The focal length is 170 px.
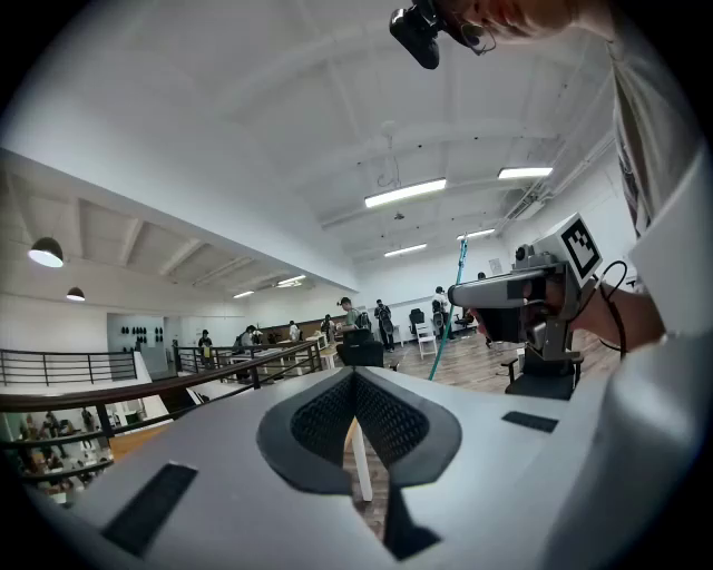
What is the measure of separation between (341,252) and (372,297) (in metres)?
2.079

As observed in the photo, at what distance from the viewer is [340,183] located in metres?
2.817

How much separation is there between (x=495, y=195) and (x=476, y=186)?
1.123 meters

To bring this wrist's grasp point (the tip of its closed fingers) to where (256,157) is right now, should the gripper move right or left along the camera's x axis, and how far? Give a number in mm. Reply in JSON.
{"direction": "left", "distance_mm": 1405}

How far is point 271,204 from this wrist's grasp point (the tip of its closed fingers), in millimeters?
2635

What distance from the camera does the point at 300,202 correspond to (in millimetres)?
2969

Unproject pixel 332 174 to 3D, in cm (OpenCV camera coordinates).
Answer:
(-38.8, -193.0, 259.8)

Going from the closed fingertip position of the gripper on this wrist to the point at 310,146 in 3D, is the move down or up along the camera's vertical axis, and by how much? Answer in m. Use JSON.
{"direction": "up", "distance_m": 2.109}

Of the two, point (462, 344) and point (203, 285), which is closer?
point (462, 344)

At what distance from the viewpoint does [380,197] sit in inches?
88.02

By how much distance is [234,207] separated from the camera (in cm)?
147.1

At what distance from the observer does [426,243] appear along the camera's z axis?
192.67 inches

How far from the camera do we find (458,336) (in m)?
4.865

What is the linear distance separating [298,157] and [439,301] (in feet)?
15.757

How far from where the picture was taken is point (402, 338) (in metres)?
5.591

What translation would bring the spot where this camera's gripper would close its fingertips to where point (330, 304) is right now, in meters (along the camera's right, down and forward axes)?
(-0.912, 0.658, 5.987)

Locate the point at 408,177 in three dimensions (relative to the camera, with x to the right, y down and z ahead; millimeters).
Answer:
(1040, -2106, 2879)

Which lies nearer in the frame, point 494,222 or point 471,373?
point 471,373

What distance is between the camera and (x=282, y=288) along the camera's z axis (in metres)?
6.101

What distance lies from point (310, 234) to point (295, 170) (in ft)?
3.871

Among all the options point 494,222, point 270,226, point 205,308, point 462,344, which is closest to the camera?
point 270,226

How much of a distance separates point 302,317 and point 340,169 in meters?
5.011

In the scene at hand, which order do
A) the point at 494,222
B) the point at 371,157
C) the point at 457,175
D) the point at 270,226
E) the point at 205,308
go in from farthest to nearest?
the point at 205,308, the point at 494,222, the point at 457,175, the point at 371,157, the point at 270,226

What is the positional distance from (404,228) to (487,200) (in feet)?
8.212

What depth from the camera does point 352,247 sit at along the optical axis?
520.4cm

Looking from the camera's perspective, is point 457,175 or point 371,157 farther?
point 457,175

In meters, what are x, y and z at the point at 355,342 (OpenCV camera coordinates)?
(0.010, 0.579, 1.648)
